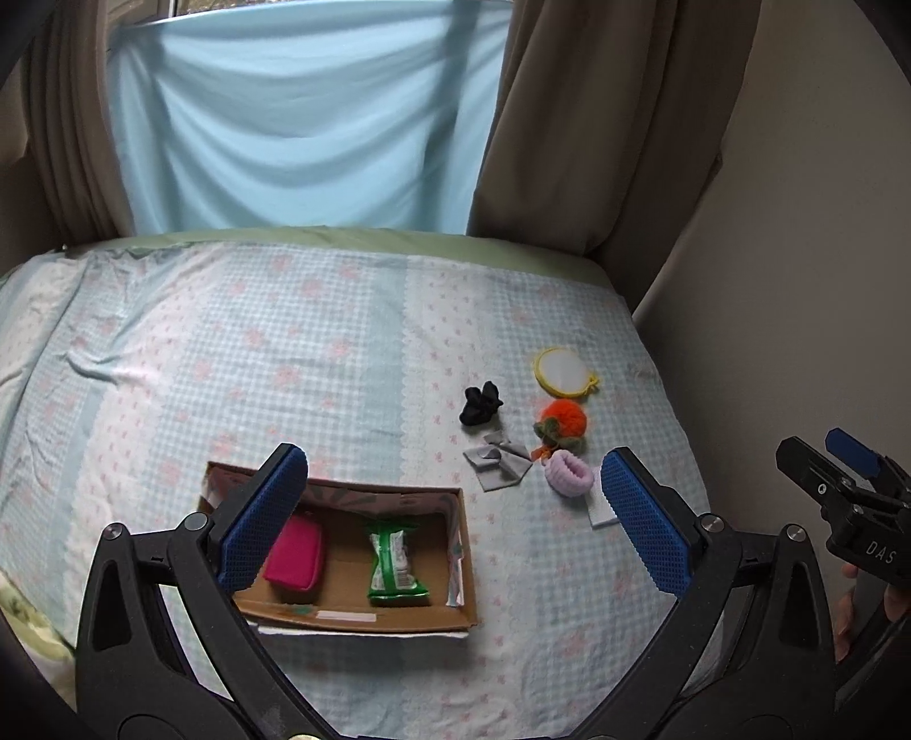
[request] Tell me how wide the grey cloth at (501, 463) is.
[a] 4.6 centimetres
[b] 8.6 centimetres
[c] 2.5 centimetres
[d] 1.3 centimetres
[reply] b
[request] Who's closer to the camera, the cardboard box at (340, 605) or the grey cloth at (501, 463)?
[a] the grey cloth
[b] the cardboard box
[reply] b
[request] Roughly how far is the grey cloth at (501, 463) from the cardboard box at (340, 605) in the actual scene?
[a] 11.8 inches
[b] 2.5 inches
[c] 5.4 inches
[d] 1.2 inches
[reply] a
